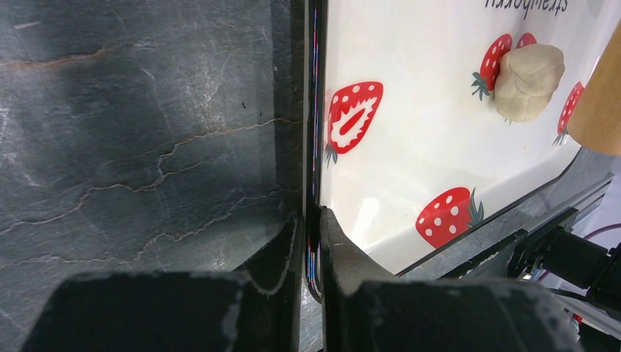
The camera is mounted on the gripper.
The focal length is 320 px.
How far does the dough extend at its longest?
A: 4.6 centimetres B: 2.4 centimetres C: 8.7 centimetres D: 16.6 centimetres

A: 4.6 centimetres

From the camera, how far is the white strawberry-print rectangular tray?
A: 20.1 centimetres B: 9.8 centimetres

A: 20.1 centimetres

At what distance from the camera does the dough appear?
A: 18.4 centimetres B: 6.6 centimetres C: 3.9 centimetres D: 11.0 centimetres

A: 18.4 centimetres

